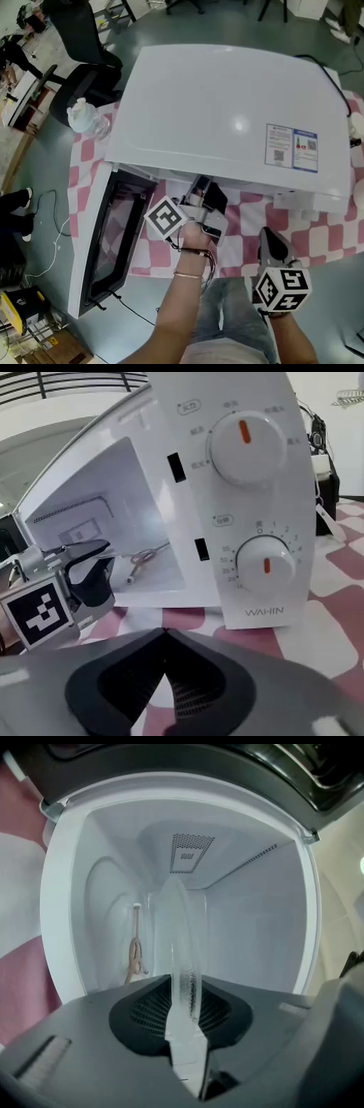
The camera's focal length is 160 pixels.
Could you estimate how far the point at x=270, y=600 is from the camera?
It's roughly 12.9 centimeters from the lens.

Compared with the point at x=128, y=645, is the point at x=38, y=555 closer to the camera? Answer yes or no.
no

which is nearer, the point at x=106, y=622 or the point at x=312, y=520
The point at x=312, y=520 is nearer.

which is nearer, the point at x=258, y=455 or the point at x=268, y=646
I'd say the point at x=258, y=455.

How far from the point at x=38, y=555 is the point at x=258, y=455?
The distance is about 22.4 centimeters.

